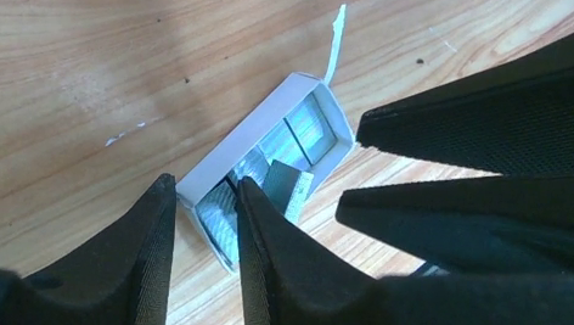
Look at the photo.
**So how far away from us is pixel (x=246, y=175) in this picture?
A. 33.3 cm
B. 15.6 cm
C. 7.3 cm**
B

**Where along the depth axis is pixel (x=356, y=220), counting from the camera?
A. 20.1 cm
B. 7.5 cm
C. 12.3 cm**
C

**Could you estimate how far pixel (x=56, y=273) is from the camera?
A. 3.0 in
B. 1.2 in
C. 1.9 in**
A

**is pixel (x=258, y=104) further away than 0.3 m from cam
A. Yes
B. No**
B

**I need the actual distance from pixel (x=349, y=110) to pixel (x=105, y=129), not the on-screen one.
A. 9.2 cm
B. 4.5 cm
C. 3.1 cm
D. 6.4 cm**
A

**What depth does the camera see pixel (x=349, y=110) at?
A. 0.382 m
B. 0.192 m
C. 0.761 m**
B

